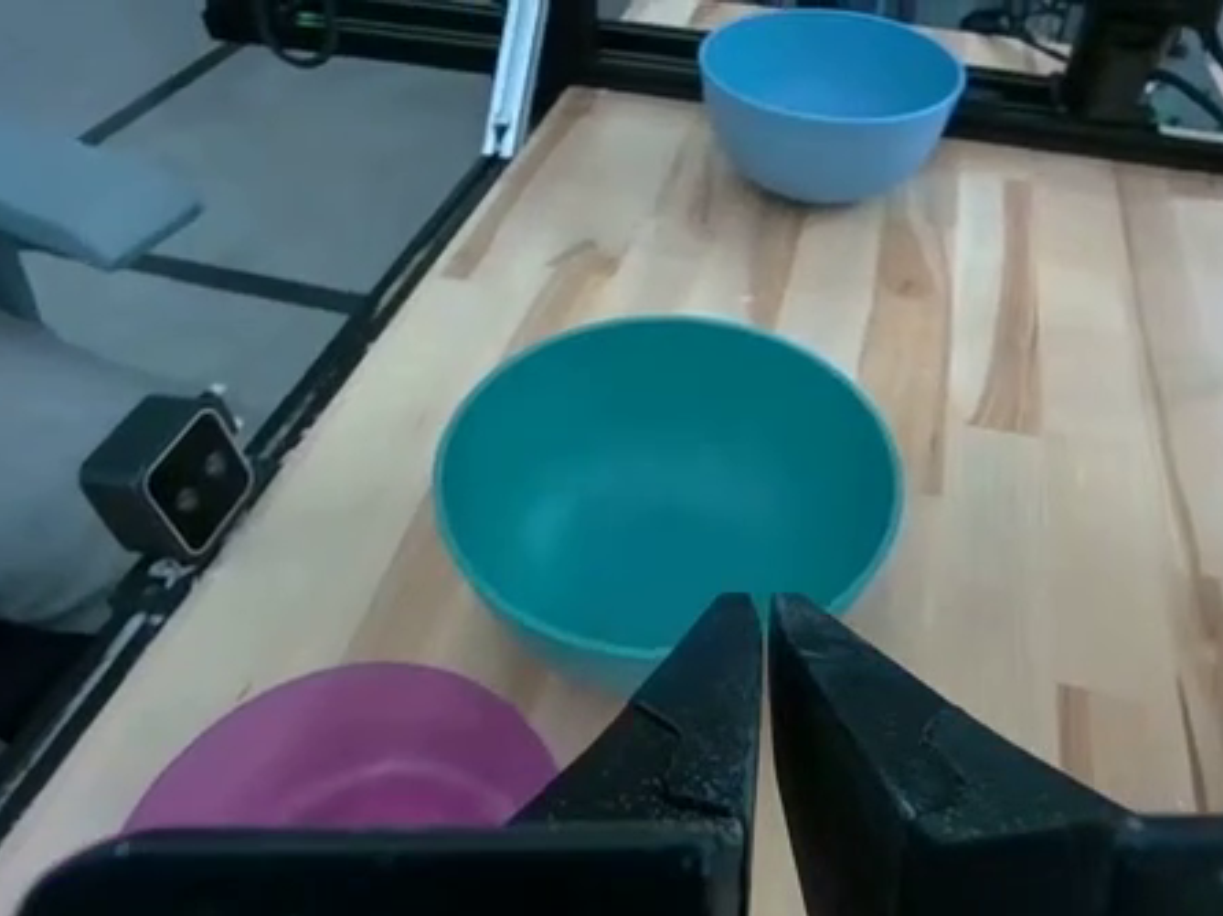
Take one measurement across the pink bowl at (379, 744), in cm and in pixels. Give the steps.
Real size ≈ 9.8 cm
Edge pixels: (189, 747), (543, 744)
Size in the image = sqrt((543 - 189)^2 + (747 - 744)^2) = 354 px
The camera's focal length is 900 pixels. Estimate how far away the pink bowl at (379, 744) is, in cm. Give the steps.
Depth = focal length * real size / size in the image = 900 * 9.8 / 354 = 24.9 cm
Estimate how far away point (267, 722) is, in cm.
25.8
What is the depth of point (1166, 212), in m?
0.537
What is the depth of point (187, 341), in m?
1.772
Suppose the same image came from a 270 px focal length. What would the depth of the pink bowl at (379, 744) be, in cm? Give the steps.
Depth = focal length * real size / size in the image = 270 * 9.8 / 354 = 7.5 cm
